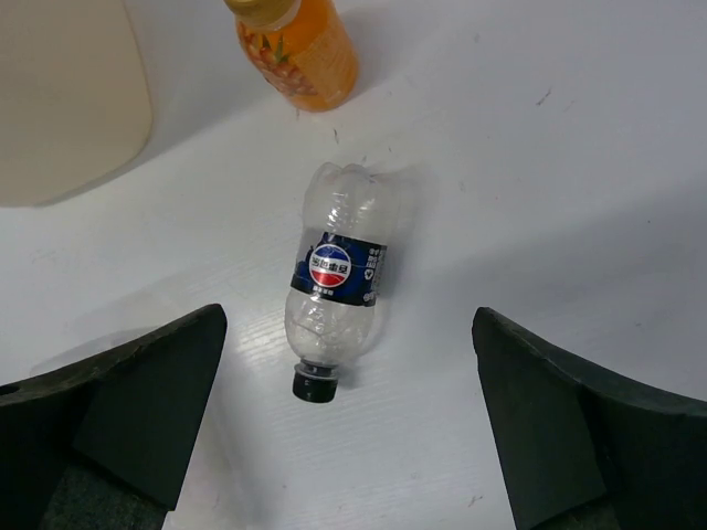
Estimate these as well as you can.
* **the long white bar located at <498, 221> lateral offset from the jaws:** can't see any long white bar
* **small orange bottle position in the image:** <298, 44>
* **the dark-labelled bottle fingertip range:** 0.12 m
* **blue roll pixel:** no blue roll in this image
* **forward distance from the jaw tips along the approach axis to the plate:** not visible
